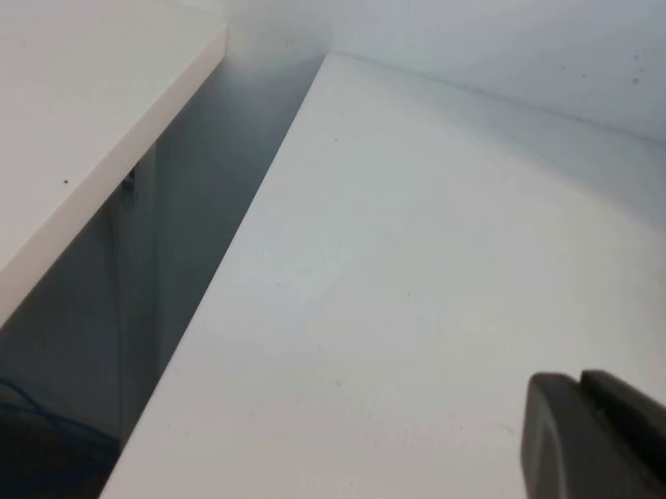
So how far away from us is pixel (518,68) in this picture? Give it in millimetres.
547 millimetres
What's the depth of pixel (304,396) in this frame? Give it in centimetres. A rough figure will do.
28 centimetres
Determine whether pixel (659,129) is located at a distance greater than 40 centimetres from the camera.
yes
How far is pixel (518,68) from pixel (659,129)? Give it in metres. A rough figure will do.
0.14 metres
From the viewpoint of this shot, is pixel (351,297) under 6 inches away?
no
